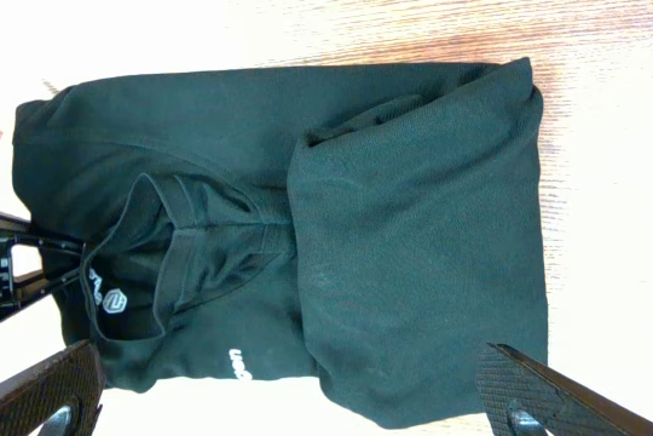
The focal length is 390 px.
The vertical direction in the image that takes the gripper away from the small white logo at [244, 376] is up.
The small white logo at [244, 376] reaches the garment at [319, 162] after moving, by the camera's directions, 0.049 metres right, 0.141 metres up and 0.077 metres back.
